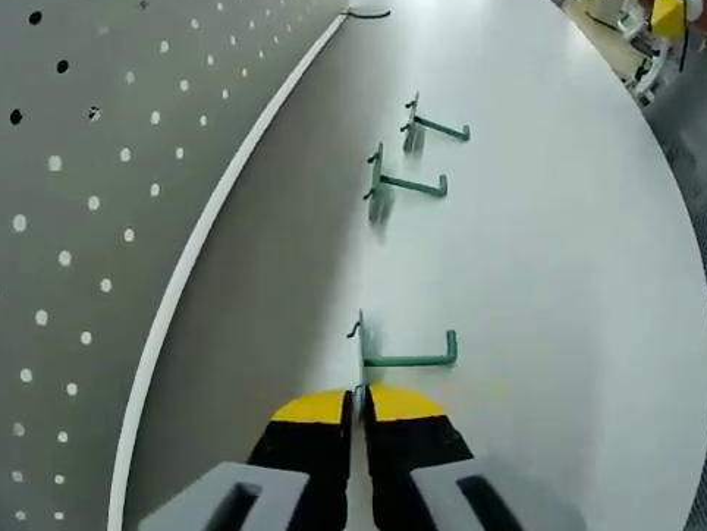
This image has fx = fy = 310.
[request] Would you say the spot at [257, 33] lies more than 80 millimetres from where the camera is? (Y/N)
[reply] Y
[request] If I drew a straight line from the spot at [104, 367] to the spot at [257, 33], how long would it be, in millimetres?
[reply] around 223 millimetres
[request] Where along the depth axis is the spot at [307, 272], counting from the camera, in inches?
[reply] around 6.0 inches
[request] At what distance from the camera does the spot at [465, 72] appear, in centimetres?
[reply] around 21.8 centimetres
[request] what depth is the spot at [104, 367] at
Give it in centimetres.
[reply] around 10.5 centimetres
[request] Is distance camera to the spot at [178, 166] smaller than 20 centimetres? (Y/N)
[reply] Y
